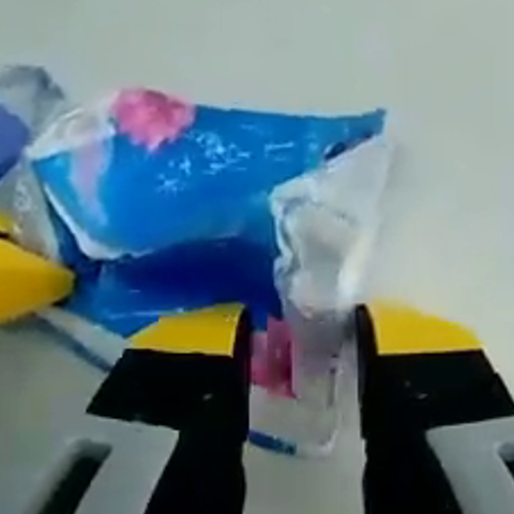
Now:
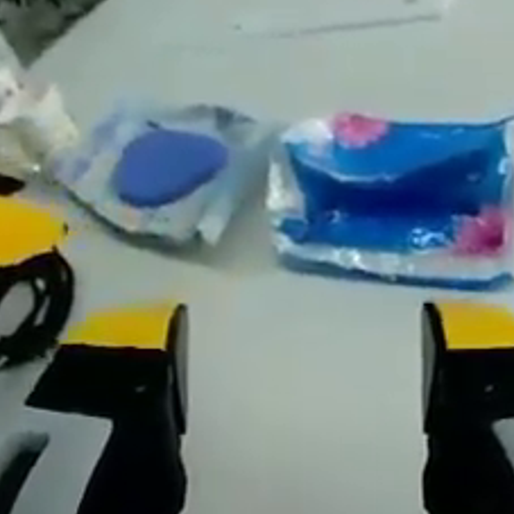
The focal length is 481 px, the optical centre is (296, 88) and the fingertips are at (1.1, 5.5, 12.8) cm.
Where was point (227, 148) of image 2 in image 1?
[30, 131]
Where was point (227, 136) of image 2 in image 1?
[34, 114]
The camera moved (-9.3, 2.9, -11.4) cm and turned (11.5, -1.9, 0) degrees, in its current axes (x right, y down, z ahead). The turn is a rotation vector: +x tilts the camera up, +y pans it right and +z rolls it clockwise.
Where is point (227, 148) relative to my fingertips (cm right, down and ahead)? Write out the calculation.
Match in image 1: (30, 131)
Lens distortion: too large to triangulate
Depth ≈ 34.5 cm
Right of the camera = (x − centre x) × depth / focal length = (227 − 296) × 34.5 / 481 = -4.9 cm
Down from the camera = (y − centre y) × depth / focal length = (148 − 88) × 34.5 / 481 = 4.3 cm
Offset = (right, down, depth) − fingertips = (-4.9, 4.3, 34.5) − (1.1, 5.5, 12.8) = (-6.0, -1.2, 21.7) cm
Is that point where the fingertips would close? no
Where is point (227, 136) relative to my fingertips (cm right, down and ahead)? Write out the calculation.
Match in image 1: (34, 114)
Lens distortion: too large to triangulate
Depth ≈ 35.9 cm
Right of the camera = (x − centre x) × depth / focal length = (227 − 296) × 35.9 / 481 = -5.1 cm
Down from the camera = (y − centre y) × depth / focal length = (136 − 88) × 35.9 / 481 = 3.6 cm
Offset = (right, down, depth) − fingertips = (-5.1, 3.6, 35.9) − (1.1, 5.5, 12.8) = (-6.2, -1.9, 23.1) cm
Is that point where the fingertips would close? no
